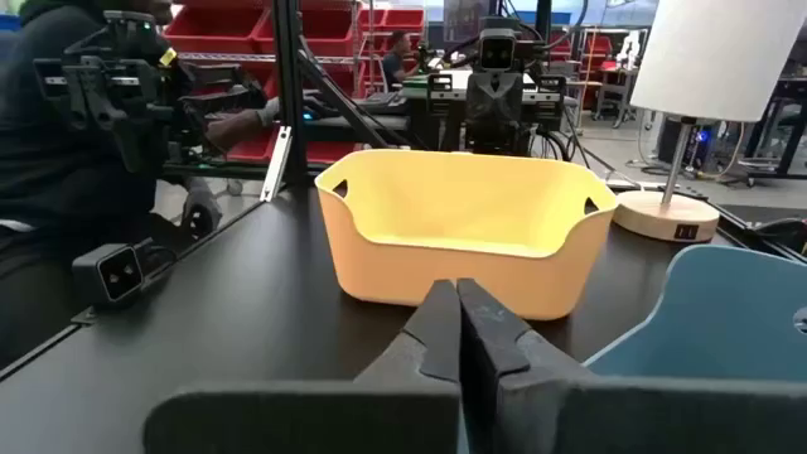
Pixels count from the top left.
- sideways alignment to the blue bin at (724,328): Right: 204 mm
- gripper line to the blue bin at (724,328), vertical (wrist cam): Down: 104 mm
